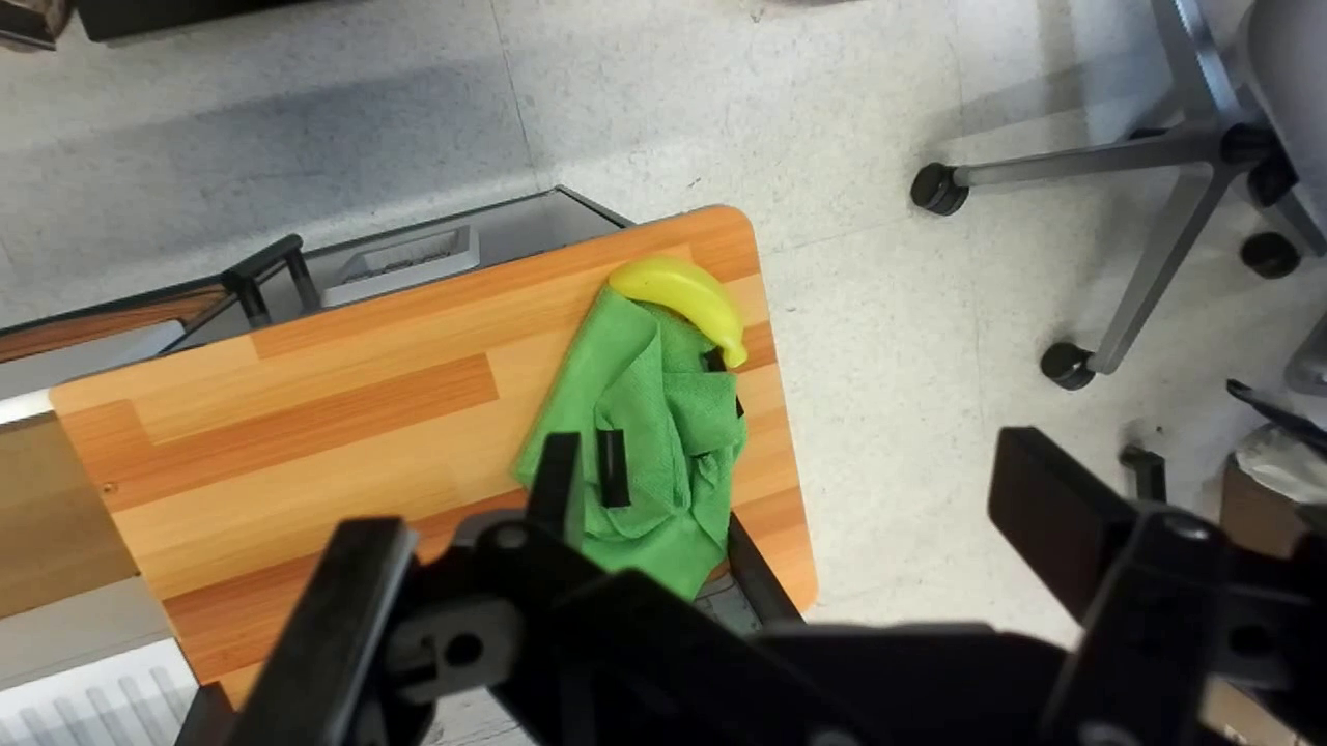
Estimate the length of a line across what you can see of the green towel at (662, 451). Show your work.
Actual size ≈ 12.8 cm
Edges: (548, 398), (731, 484)
Size in the image = sqrt((731 - 548)^2 + (484 - 398)^2) = 202 px
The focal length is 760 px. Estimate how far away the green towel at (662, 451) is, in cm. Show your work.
Distance from the camera = focal length * actual size / size in the image = 760 * 12.8 / 202 = 48.2 cm
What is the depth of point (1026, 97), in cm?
109.0
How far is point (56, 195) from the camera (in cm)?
87.2
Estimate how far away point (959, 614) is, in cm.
134.6
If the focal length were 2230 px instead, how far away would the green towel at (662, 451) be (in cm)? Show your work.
Distance from the camera = focal length * actual size / size in the image = 2230 * 12.8 / 202 = 141.3 cm
